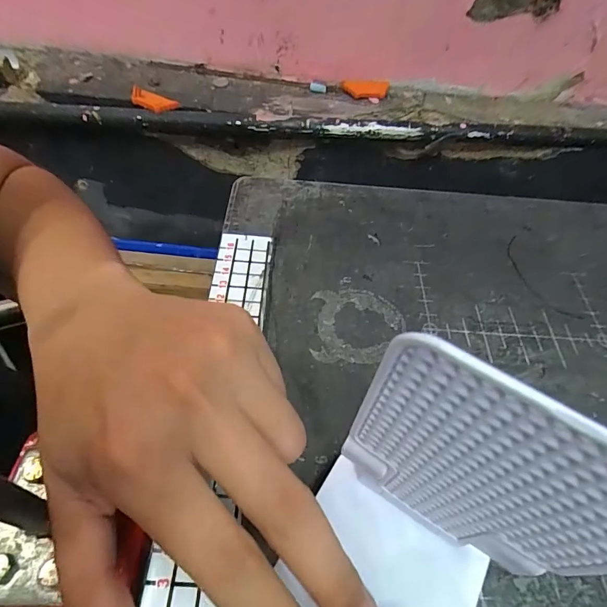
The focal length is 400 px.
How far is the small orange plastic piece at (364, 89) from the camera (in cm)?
61.3
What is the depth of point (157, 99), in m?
0.546
